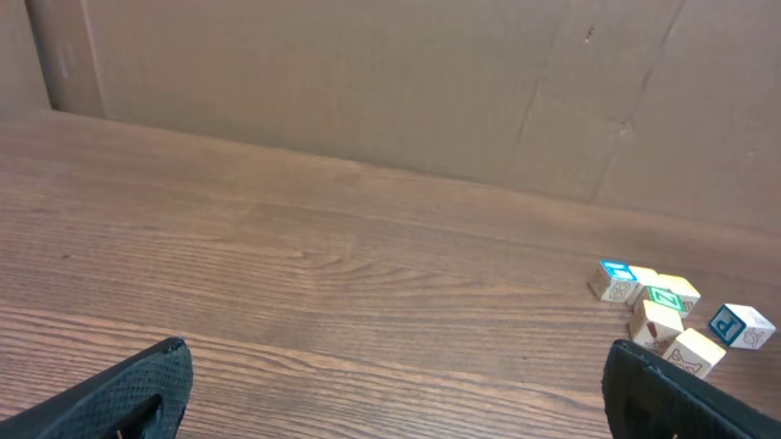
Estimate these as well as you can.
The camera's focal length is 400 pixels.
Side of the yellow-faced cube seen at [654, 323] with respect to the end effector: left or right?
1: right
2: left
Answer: 1: right
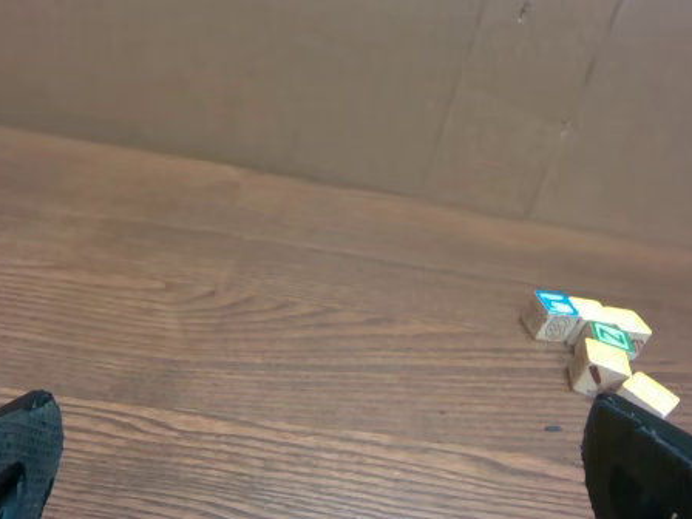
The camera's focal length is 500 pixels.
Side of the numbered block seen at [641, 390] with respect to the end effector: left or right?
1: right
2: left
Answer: 1: right
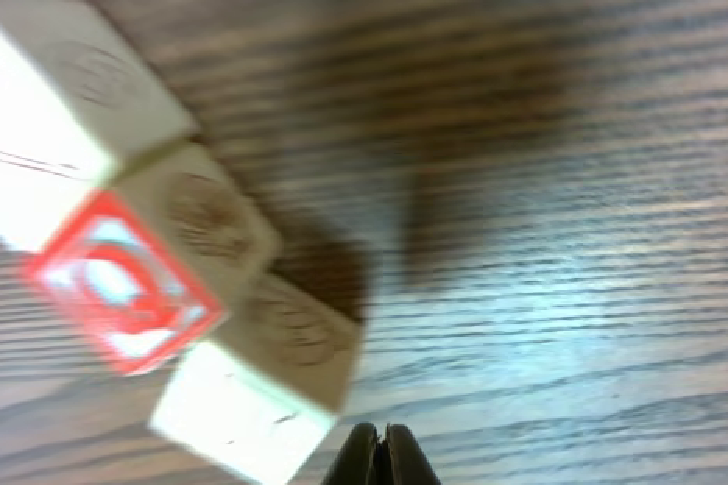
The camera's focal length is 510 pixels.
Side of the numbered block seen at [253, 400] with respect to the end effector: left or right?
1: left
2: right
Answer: 1: left
